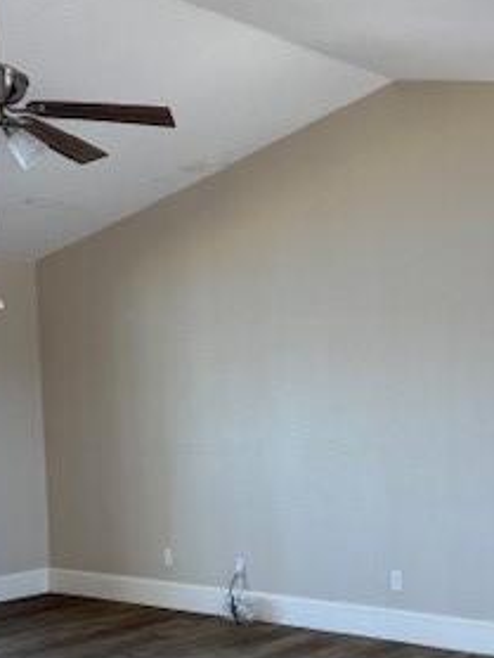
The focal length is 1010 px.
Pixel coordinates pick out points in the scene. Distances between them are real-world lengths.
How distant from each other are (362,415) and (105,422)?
92.6 inches

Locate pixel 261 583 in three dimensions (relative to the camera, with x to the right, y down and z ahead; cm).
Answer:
(9, 167, 650)

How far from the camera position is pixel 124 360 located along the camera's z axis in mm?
7460

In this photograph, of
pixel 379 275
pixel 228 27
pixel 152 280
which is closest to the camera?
pixel 228 27

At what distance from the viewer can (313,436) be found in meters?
6.27

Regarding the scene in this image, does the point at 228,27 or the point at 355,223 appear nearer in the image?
the point at 228,27

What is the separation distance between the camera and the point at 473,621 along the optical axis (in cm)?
545

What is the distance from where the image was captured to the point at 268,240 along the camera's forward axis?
659cm

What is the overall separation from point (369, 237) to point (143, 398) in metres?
2.19

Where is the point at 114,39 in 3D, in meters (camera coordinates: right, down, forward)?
(-0.60, -1.30, 4.91)

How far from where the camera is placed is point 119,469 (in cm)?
746

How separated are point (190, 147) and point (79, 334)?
79.6 inches

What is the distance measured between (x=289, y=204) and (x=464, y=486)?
2.11m

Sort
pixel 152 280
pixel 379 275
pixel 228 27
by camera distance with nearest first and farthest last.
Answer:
1. pixel 228 27
2. pixel 379 275
3. pixel 152 280

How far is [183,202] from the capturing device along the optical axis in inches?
279

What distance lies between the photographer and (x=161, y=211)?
7241 mm

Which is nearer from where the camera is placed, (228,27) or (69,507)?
(228,27)

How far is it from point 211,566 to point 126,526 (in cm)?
90

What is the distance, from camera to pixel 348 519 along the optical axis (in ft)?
19.9

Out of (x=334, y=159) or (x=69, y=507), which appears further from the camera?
(x=69, y=507)

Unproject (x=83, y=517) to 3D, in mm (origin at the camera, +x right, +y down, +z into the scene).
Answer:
(-1255, 1452, 7745)

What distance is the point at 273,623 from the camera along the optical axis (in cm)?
636

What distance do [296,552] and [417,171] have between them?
2431 mm
